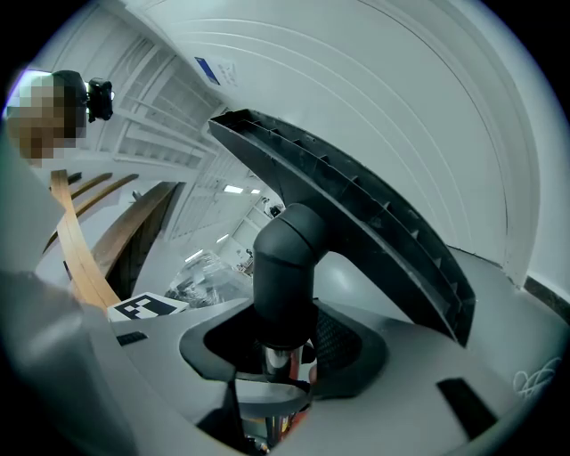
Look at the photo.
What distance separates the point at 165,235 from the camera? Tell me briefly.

Looking through the camera, the point at 165,235 is about 2.24 metres away.

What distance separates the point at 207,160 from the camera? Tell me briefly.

Looking through the camera, the point at 207,160 is about 2.06 metres away.

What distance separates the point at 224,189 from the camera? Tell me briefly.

Looking through the camera, the point at 224,189 is about 3.26 metres away.

